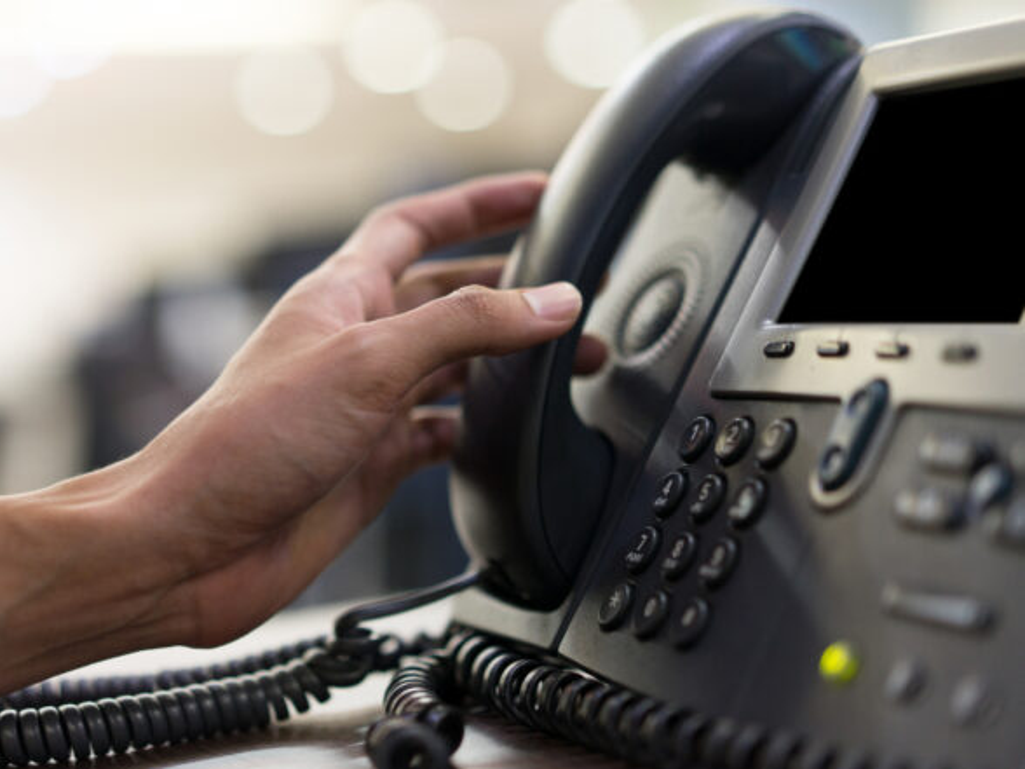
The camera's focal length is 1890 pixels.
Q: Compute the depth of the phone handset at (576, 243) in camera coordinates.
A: 59.3 centimetres.
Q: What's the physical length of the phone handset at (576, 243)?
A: 19.5 centimetres.
